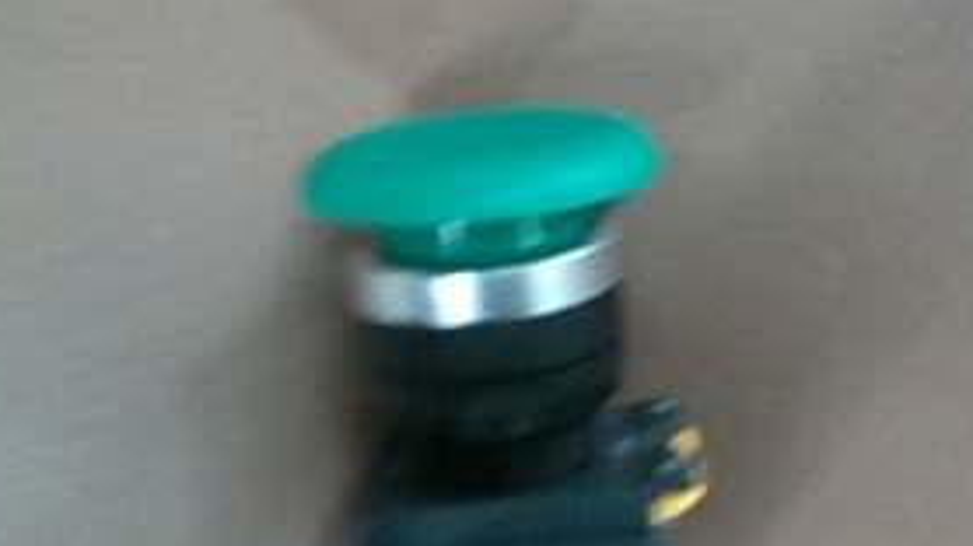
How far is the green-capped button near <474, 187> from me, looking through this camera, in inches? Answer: ~5 inches
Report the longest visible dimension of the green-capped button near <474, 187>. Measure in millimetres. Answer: ~35 millimetres
